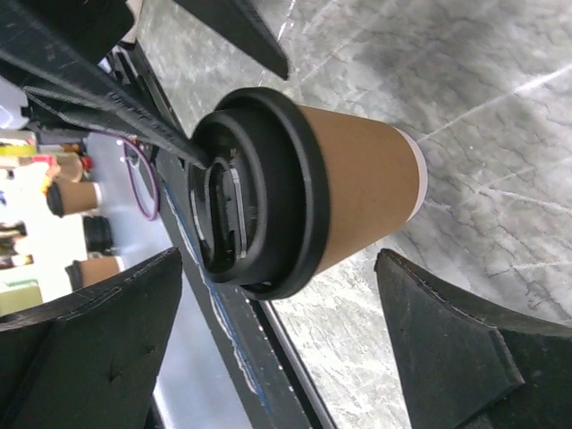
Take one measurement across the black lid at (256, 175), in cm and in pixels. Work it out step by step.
True span ≈ 8.3 cm
Edge pixels: (245, 88), (272, 298)
Apparent span = sqrt((272 - 245)^2 + (298 - 88)^2) = 212 px
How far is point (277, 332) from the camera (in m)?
0.337
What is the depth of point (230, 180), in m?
0.139
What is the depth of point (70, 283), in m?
0.739
